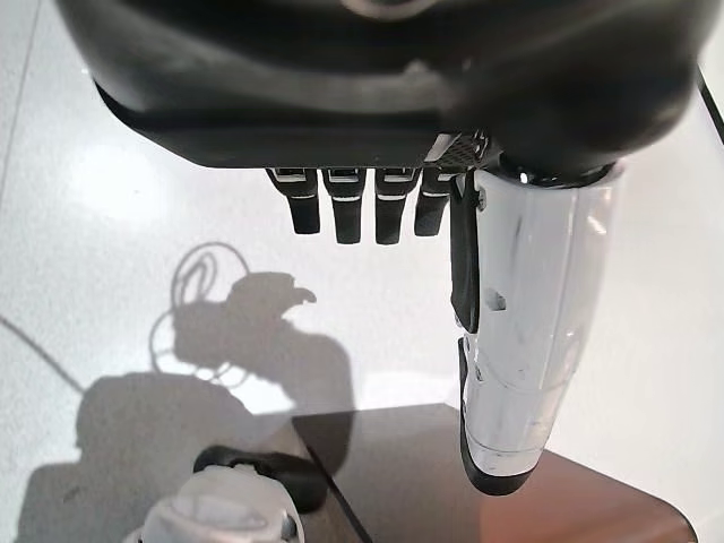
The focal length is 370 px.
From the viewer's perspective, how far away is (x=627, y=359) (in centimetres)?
80.6

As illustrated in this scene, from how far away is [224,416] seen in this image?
496 millimetres

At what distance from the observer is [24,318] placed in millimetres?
440

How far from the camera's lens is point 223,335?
1.702 ft

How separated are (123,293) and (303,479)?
342mm

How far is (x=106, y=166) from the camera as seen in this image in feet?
1.667

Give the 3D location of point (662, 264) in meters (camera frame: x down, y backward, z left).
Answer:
(-0.003, -0.912, -0.725)

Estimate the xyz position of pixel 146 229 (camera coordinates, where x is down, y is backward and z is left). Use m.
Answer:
(-0.051, -0.511, 0.313)

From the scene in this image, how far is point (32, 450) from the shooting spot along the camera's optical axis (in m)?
0.417

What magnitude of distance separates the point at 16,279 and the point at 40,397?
0.145 metres

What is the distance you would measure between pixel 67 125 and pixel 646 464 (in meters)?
1.202

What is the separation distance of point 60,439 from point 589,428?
2.841 ft

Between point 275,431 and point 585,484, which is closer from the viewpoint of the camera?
point 585,484

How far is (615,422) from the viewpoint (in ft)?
2.498

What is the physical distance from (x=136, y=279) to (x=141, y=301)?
0.030 metres

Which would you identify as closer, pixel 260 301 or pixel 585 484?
pixel 585 484

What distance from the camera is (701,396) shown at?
87.7 cm

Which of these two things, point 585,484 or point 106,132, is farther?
point 106,132

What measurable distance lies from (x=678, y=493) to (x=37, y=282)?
122.9 centimetres

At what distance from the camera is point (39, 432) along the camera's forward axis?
423 millimetres

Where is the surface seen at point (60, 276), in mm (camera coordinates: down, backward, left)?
(14, -462, 392)
